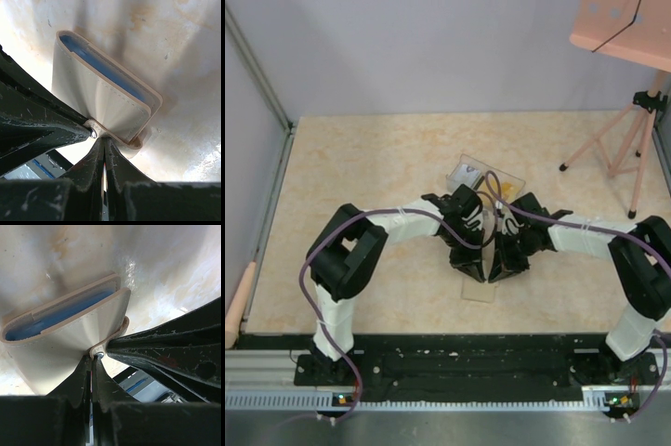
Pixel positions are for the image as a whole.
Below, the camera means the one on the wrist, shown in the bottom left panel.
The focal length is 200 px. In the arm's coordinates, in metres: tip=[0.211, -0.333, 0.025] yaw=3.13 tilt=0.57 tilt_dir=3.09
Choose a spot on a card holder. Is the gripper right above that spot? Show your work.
Card holder: pixel (71, 323)
Where the gripper would land: (78, 345)
Gap right in the image ≈ -0.012 m
Gap up in the image ≈ 0.049 m
Image right, in the arm's axes = (cos(yaw), sin(yaw)) = (cos(3.13), sin(3.13)) = (-1.000, 0.012)
Image up, in the arm's axes = (-sin(yaw), cos(yaw)) = (-0.012, -1.000)
Move = gap right × image right + gap up × image up = -0.012 × (-1.000, 0.012) + 0.049 × (-0.012, -1.000) = (0.011, -0.049) m
Goal = tip + move = (0.211, -0.333) + (0.011, -0.049) = (0.222, -0.382) m
Distance to move = √(0.011² + (-0.049)²) = 0.050 m
Lined up (within 0.02 m)? 0.050 ≥ 0.02, so no
